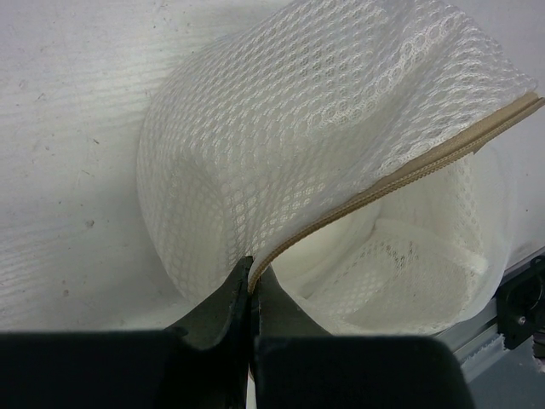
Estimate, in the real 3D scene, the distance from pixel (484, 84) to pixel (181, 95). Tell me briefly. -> Best guess: 12.8 cm.
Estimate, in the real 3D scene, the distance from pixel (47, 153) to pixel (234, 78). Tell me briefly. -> Best guess: 9.3 cm.
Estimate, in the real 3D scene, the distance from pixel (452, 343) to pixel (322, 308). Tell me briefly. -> Best guess: 18.8 cm.
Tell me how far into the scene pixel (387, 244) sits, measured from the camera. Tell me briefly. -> Maybe 20.8 cm.
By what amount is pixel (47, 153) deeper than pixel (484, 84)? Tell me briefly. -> Pixel (47, 153) is farther by 3.7 cm.
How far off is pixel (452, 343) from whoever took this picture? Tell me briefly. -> I'd estimate 31.1 cm.
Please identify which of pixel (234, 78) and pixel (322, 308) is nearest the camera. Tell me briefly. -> That would be pixel (234, 78).
